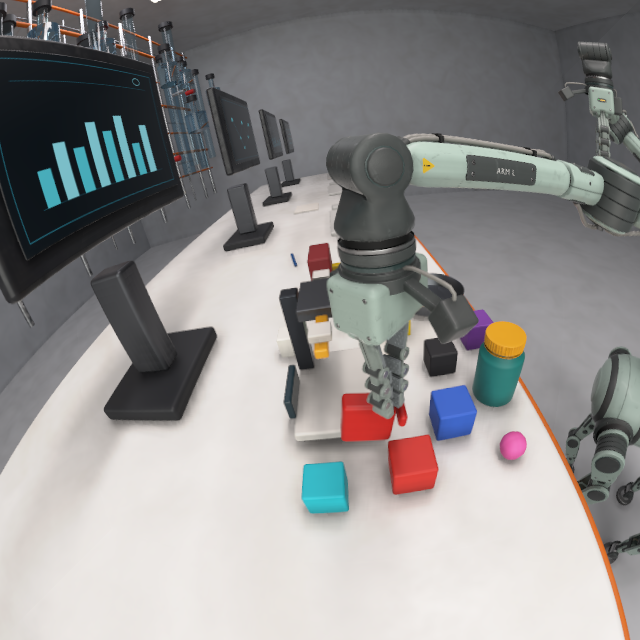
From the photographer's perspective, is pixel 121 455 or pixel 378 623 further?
pixel 121 455

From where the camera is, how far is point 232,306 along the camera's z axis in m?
0.950

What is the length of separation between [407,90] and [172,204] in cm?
495.4

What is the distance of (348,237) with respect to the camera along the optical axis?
21.6cm

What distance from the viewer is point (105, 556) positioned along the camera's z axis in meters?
0.310

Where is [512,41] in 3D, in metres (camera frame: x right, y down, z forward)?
(3.692, -5.341, 3.341)

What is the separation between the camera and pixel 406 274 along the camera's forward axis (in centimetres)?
22.5

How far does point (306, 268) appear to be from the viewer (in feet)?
3.588

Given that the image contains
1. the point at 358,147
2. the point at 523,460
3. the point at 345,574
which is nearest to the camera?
the point at 358,147

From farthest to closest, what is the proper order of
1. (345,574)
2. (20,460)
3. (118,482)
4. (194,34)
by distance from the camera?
(194,34) → (20,460) → (118,482) → (345,574)

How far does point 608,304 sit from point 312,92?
521.9 cm

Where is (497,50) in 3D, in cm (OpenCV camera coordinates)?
(333.6, -506.6, 352.6)

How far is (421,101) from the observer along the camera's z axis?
4324 millimetres

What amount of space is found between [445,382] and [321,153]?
538.5cm

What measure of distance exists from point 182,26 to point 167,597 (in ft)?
18.627

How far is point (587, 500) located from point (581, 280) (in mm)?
2334

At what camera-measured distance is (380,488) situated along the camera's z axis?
39.0 cm

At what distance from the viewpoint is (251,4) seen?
8.864 feet

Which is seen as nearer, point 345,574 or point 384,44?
point 345,574

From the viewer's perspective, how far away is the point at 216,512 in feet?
1.276

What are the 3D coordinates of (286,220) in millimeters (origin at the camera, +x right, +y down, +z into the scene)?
(-202, -600, 1790)

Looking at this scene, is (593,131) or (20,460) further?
(593,131)

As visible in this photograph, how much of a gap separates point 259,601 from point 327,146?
226.14 inches
